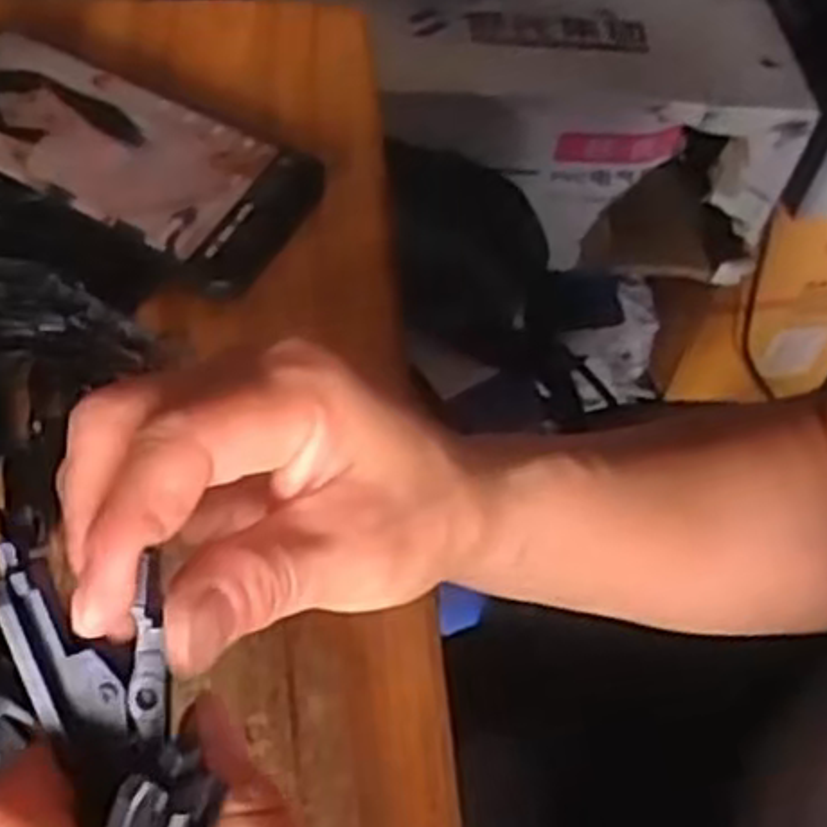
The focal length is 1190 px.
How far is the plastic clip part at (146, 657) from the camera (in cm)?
23.8
